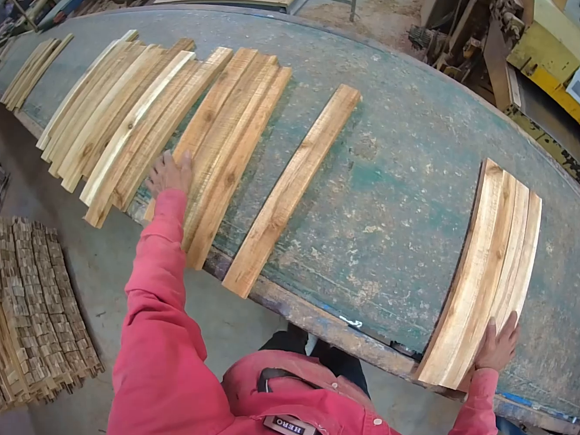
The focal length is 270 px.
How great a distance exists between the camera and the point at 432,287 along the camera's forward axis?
1.565ft

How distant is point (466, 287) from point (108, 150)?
90.1cm

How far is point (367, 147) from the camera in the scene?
0.557 metres

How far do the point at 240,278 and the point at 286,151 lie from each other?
0.278 metres

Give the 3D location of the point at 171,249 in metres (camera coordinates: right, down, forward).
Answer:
(-0.189, 0.049, 0.397)

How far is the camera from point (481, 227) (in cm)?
47.3

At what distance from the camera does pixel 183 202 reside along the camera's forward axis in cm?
47.5

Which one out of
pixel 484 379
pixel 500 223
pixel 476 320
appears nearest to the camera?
pixel 484 379

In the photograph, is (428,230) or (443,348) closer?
(443,348)

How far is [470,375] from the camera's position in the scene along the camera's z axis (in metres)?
0.400

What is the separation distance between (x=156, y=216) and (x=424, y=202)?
52.2 cm

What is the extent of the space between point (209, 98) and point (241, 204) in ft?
0.933

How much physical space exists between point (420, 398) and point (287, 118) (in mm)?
1382

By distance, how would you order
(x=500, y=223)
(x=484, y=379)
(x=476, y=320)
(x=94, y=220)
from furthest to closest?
(x=94, y=220) > (x=500, y=223) > (x=476, y=320) > (x=484, y=379)

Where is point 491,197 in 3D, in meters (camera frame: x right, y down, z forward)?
(0.463, -0.053, 0.488)

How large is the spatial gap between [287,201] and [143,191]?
13.72 inches

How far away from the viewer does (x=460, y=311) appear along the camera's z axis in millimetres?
436

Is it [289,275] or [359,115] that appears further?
[359,115]

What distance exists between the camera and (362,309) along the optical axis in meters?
0.481

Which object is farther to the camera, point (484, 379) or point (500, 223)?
point (500, 223)

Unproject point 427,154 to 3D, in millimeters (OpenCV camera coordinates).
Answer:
(316, -149, 547)

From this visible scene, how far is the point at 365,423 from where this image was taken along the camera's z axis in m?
0.268

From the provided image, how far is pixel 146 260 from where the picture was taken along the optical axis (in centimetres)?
35.3
